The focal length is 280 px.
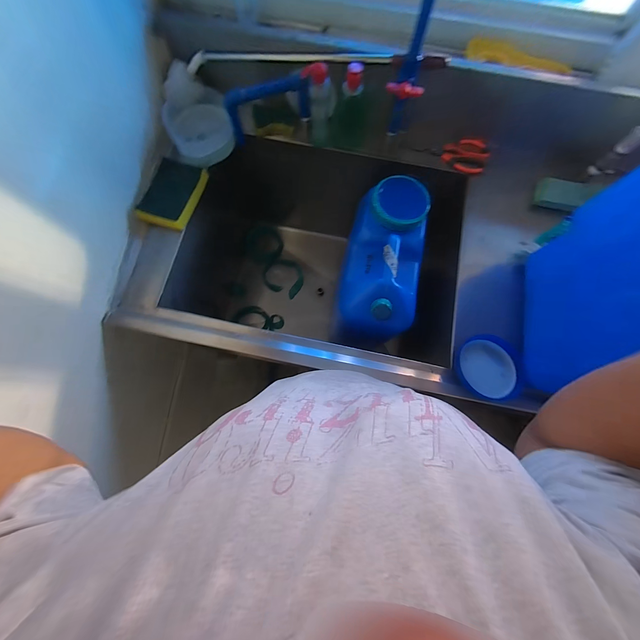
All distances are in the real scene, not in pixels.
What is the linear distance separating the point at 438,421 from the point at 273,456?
13.4cm

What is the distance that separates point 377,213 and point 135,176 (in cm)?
50.4

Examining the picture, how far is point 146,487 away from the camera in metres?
0.204

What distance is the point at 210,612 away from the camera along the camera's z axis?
135 mm

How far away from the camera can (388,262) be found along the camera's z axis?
540 mm

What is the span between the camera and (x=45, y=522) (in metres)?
0.191

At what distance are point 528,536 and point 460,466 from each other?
0.047m

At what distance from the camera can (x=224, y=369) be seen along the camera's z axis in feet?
3.855

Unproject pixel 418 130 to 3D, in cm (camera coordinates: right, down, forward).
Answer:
(22.3, -42.8, 62.4)

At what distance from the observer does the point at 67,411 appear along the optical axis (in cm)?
48.7

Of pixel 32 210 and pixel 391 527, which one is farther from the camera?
pixel 32 210

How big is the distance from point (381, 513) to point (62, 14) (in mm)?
715

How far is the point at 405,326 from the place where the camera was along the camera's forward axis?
586 mm

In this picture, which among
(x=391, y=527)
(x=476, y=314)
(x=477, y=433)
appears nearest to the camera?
(x=391, y=527)

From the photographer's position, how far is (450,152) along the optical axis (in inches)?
25.50

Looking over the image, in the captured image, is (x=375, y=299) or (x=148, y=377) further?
(x=148, y=377)

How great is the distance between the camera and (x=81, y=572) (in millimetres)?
160

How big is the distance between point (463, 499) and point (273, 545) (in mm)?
122

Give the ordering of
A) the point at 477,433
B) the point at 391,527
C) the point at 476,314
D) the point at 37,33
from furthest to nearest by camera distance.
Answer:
the point at 476,314 > the point at 37,33 > the point at 477,433 > the point at 391,527

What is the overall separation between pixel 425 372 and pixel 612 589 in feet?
1.370

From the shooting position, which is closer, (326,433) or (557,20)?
(326,433)

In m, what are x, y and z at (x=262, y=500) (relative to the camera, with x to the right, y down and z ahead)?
(-0.038, 0.118, 0.182)

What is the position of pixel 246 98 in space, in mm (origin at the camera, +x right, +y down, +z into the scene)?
(-149, -452, 564)
